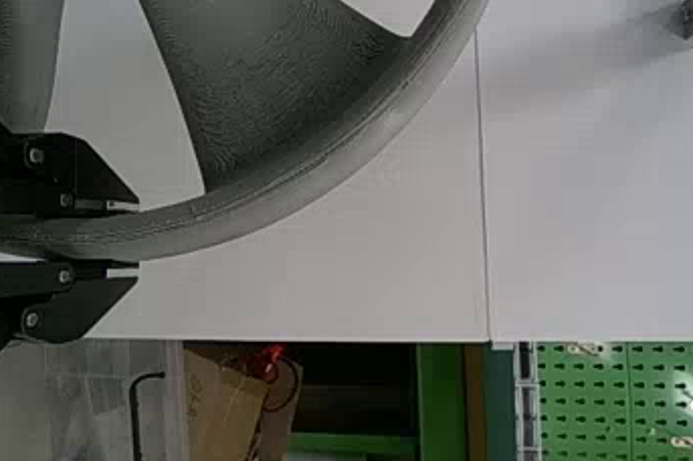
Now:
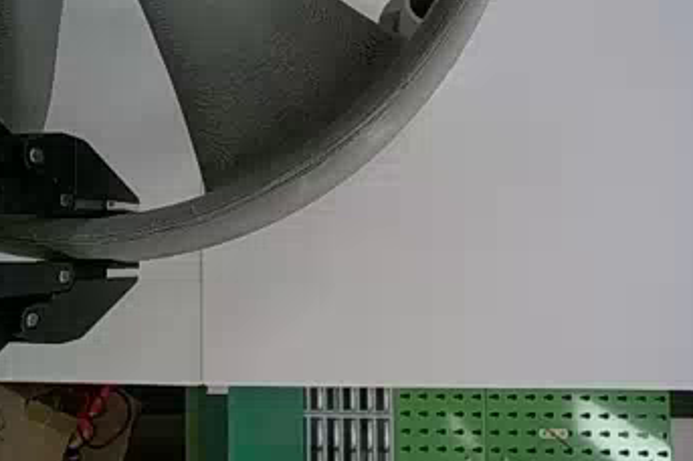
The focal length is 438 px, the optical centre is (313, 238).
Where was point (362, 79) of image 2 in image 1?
moved
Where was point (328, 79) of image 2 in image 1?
moved
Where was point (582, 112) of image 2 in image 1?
out of view
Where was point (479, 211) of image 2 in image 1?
out of view
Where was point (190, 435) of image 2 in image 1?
[424, 394]
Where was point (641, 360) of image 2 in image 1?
out of view
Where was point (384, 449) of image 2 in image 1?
[534, 419]
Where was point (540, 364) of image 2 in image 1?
out of view
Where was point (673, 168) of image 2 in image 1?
out of view
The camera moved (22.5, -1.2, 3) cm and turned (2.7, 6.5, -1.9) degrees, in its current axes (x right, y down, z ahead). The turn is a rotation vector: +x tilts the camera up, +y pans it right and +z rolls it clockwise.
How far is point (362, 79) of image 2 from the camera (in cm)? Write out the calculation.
In image 1: it moved, so can't triangulate
Depth by eye ≈ 14.7 cm
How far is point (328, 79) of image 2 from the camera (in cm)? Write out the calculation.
In image 1: it moved, so can't triangulate
Depth by eye ≈ 14.7 cm
